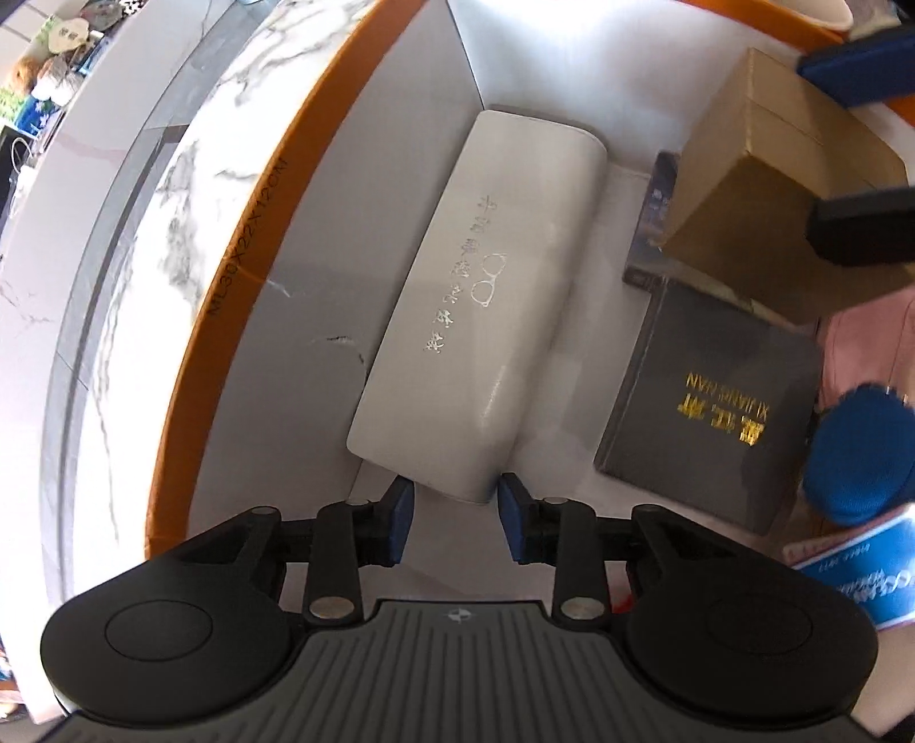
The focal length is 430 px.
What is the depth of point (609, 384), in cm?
15.1
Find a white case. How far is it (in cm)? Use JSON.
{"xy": [468, 334], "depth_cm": 13.6}
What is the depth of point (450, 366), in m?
0.137
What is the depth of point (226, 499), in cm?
10.3
